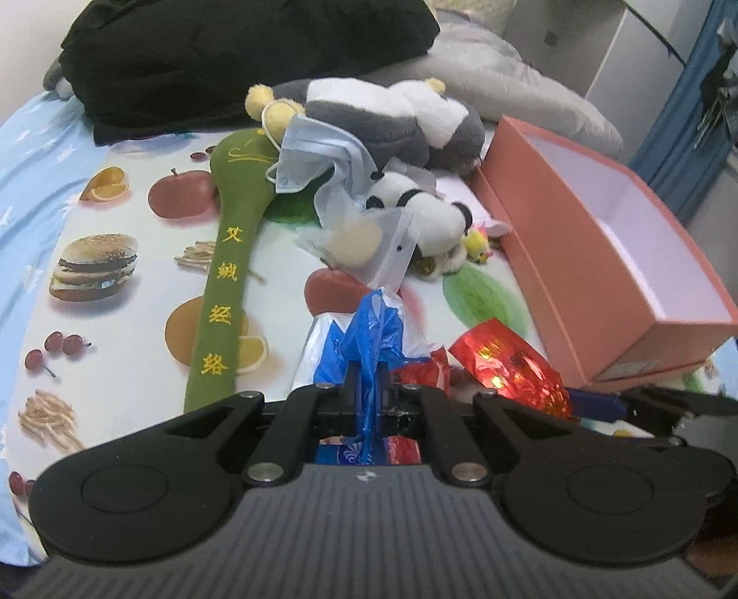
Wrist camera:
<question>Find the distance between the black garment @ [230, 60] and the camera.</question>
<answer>382 millimeters or so.</answer>
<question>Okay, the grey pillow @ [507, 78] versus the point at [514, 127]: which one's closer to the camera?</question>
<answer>The point at [514, 127] is nearer the lens.</answer>
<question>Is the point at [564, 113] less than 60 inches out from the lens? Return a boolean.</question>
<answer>true</answer>
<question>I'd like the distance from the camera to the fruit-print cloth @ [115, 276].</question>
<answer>About 247 millimeters from the camera.</answer>
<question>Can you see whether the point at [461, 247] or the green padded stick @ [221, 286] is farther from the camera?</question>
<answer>The point at [461, 247] sits farther back.</answer>
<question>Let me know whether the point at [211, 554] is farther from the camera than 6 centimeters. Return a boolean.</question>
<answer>false</answer>
